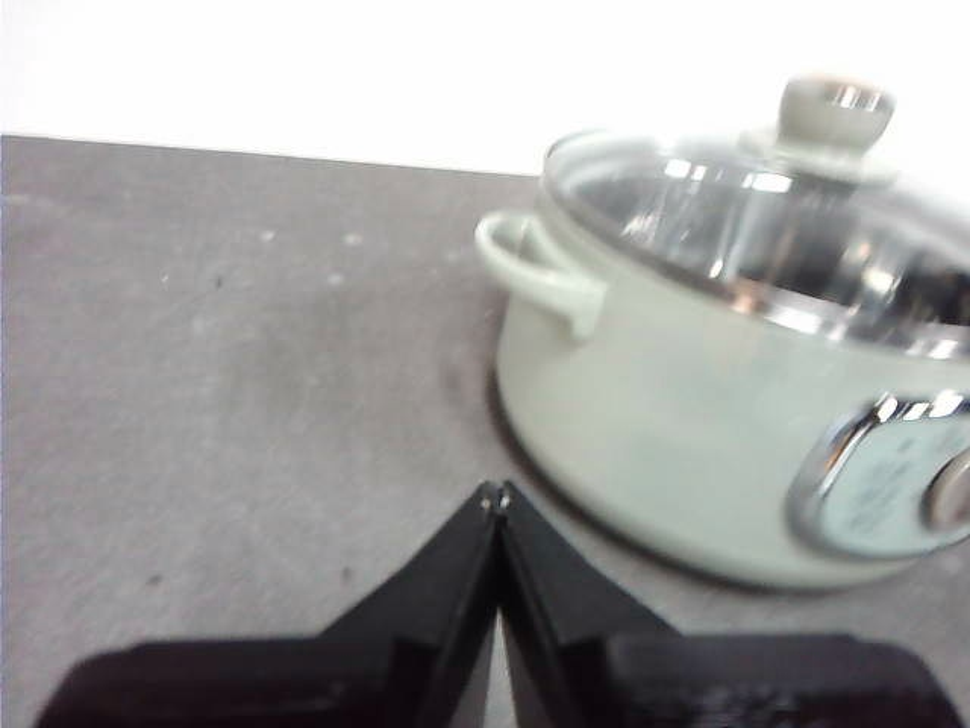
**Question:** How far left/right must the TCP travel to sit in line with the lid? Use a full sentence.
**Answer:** Relative to the jaws, the side-to-side position of the lid is 8.7 inches right.

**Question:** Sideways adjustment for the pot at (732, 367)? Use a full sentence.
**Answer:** The side-to-side move that centers the gripper on the pot is 3.3 inches right.

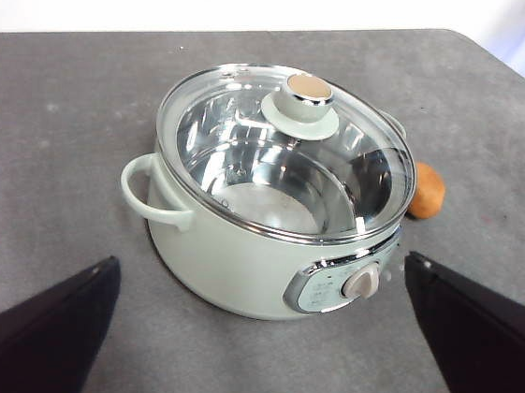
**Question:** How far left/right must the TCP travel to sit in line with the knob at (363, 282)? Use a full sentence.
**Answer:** Relative to the jaws, the side-to-side position of the knob at (363, 282) is 3.2 inches right.

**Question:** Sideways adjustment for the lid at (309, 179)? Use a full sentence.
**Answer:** The side-to-side move that centers the gripper on the lid is 2.1 inches right.

